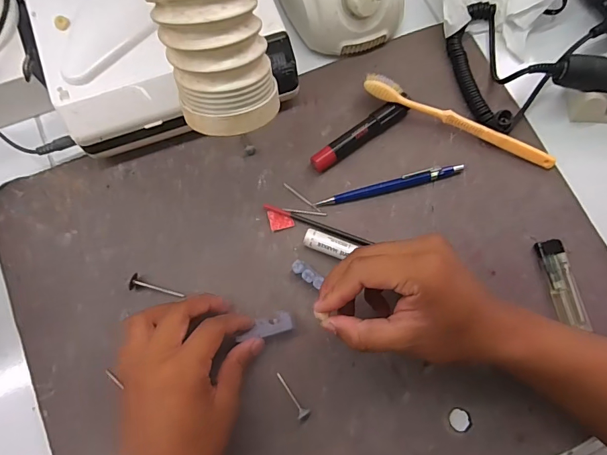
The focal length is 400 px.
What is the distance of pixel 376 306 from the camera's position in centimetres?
29.5

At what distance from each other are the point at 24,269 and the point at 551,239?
453 mm

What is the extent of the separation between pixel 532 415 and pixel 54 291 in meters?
0.40

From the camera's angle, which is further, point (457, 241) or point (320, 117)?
point (320, 117)

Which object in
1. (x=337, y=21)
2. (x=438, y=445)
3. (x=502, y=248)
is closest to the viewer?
(x=438, y=445)

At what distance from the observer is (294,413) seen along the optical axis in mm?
305

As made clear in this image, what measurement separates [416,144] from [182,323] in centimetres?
25.9

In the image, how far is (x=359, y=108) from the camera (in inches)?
15.39

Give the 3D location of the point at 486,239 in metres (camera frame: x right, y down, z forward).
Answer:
(0.161, 0.011, 0.341)

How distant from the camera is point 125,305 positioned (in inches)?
13.36

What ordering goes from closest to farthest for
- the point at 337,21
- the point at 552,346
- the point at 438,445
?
1. the point at 552,346
2. the point at 438,445
3. the point at 337,21

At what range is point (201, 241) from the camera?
0.36 meters

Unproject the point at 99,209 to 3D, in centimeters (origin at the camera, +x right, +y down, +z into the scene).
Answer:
(-18.0, -1.4, 36.9)

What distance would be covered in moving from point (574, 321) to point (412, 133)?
21.7 cm

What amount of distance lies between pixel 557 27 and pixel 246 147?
342 mm

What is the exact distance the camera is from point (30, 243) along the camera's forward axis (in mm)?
356

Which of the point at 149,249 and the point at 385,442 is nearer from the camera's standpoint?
the point at 385,442

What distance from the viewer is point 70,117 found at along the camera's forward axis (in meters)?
0.33

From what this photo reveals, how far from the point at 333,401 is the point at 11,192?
32.9 centimetres

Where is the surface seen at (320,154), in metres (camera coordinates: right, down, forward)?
(0.016, -0.063, 0.361)

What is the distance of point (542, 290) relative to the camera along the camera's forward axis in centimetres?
32.5

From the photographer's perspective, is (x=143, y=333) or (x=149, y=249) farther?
(x=149, y=249)

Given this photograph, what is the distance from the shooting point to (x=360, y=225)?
1.156 feet
